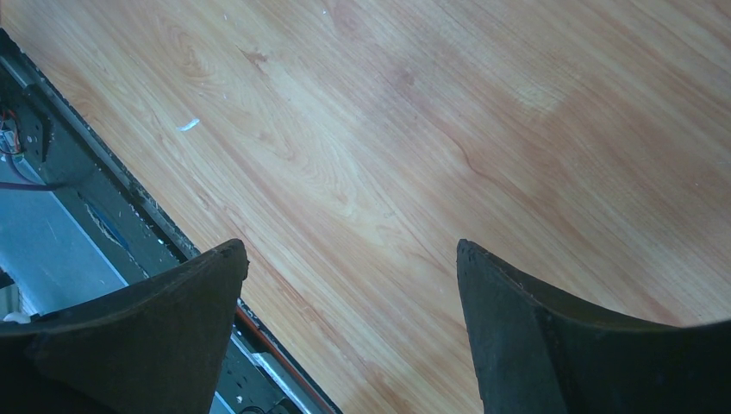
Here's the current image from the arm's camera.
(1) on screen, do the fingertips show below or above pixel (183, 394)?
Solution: above
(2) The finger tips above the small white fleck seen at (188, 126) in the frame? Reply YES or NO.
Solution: NO
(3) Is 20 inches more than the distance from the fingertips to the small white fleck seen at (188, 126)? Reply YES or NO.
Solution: YES
